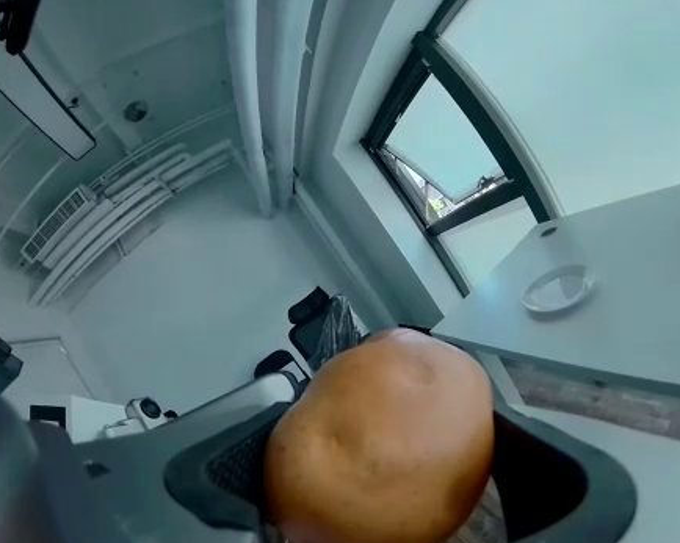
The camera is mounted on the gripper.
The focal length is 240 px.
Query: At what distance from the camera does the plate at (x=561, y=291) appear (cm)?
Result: 32.3 cm
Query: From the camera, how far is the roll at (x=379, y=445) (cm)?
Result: 5.5 cm
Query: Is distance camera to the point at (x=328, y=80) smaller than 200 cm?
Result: Yes
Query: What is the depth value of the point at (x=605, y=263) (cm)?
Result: 28.0 cm
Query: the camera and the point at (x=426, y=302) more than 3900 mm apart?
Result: No
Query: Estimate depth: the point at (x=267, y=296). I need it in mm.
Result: 2492 mm
